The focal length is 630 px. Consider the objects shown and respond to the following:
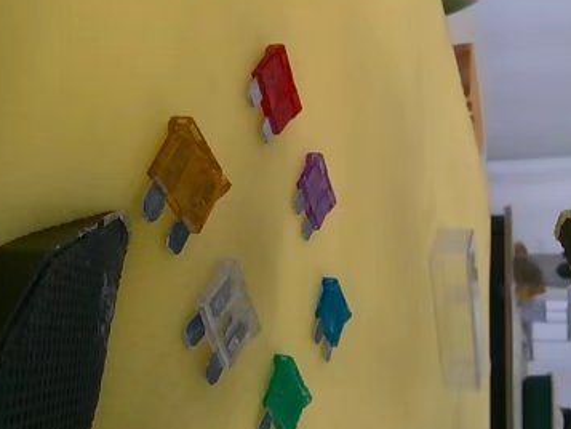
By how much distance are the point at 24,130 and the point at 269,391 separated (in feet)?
0.308

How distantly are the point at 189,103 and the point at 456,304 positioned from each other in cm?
31.0

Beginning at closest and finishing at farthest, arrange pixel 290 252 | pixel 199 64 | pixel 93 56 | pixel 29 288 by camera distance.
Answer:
1. pixel 29 288
2. pixel 93 56
3. pixel 199 64
4. pixel 290 252

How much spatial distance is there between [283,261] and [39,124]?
90 mm

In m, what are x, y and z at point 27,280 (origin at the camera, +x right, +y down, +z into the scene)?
(-0.028, 0.007, 0.069)

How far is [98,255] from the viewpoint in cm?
8.5

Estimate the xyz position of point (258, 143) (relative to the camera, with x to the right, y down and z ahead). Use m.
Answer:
(-0.007, -0.017, 0.150)

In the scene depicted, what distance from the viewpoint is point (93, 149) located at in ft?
0.315

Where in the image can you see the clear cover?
[456,306]

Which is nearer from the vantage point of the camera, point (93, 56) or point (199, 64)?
point (93, 56)

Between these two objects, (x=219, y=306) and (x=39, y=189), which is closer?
(x=39, y=189)

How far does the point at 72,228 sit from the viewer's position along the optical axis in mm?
84

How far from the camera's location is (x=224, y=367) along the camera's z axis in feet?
0.433

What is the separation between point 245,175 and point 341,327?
81mm

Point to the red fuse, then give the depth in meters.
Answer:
(275,90), 0.155 meters

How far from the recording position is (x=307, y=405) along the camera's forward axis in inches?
7.11

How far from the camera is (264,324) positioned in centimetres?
15.2

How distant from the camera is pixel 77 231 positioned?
0.267 ft

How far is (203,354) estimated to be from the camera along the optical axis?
0.408ft
